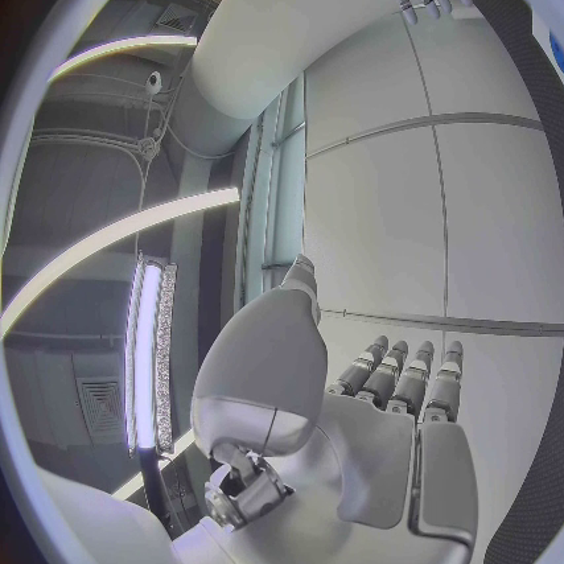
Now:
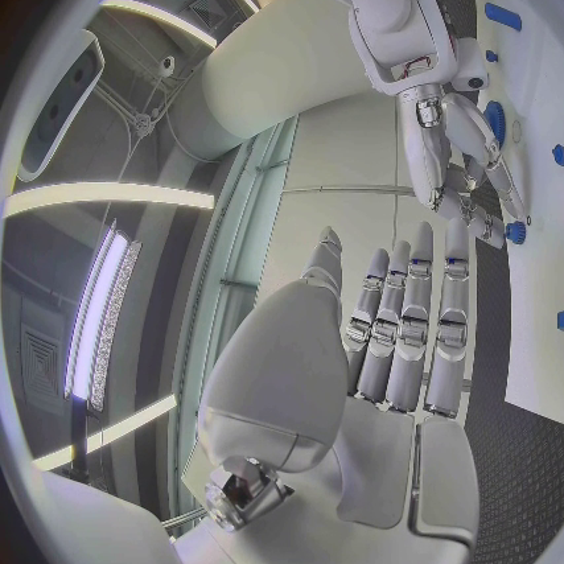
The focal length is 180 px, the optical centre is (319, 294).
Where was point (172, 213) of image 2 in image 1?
[200, 218]
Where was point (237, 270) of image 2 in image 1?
[275, 252]
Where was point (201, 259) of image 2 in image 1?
[238, 252]
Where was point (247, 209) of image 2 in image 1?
[273, 188]
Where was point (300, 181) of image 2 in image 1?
[322, 141]
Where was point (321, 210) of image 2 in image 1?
[354, 164]
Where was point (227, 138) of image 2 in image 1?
[236, 124]
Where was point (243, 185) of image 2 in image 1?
[263, 166]
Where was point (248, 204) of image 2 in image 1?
[273, 182]
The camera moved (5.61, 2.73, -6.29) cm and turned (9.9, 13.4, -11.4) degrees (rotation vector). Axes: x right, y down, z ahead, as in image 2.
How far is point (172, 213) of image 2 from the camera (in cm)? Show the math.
Match in image 1: (200, 218)
Lens distortion: too large to triangulate
Depth: about 137.5 cm
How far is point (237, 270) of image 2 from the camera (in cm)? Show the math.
Match in image 1: (275, 252)
Lens distortion: too large to triangulate
Depth: about 195.3 cm
